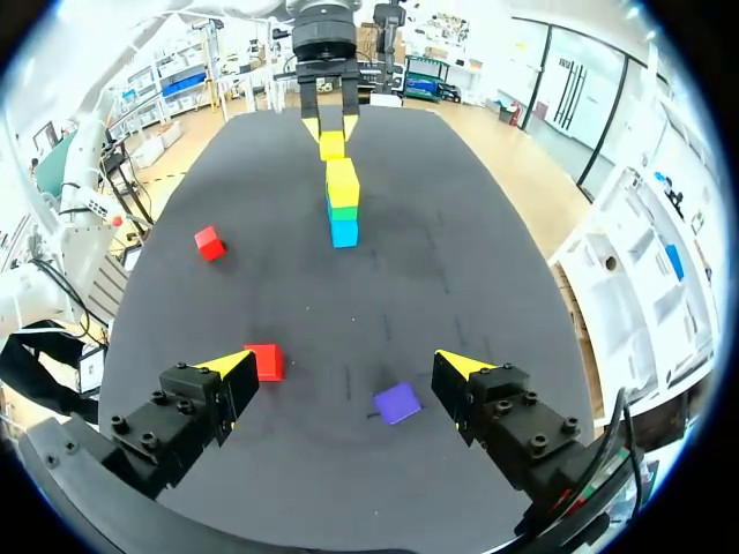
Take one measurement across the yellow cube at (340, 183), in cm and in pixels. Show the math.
Physical size ≈ 3.3 cm
Endpoints: (327, 183), (358, 183)
Apparent size = 358 − 327 = 31 px
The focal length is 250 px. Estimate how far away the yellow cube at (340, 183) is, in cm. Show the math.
Depth = focal length × physical size / apparent size = 250 × 3.3 / 31 = 26.6 cm
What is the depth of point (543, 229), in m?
1.53
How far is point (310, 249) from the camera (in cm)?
30.9
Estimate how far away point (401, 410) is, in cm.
17.6
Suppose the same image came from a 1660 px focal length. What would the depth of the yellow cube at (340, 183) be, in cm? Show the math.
Depth = focal length × physical size / apparent size = 1660 × 3.3 / 31 = 176.7 cm
